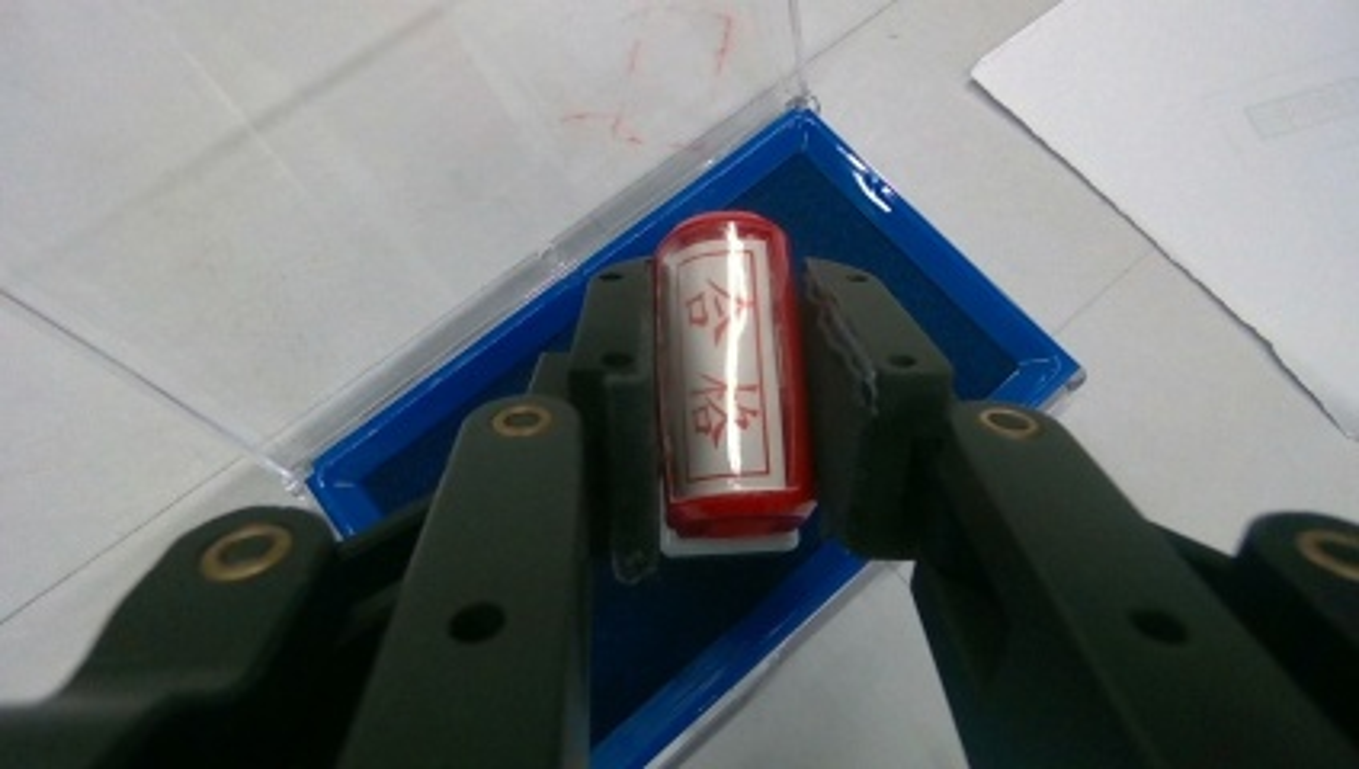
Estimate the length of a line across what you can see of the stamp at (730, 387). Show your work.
Physical size ≈ 5.1 cm
Edges: (719, 212), (741, 544)
Size in the image = √((741 - 719)² + (544 - 212)²) = 333 px
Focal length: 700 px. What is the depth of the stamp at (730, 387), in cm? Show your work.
Depth = focal length × physical size / size in the image = 700 × 5.1 / 333 = 10.7 cm
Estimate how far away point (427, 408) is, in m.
0.138
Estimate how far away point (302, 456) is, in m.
0.151
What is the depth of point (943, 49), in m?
0.181
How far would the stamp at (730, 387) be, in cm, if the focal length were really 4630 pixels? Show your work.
Depth = focal length × physical size / size in the image = 4630 × 5.1 / 333 = 70.9 cm
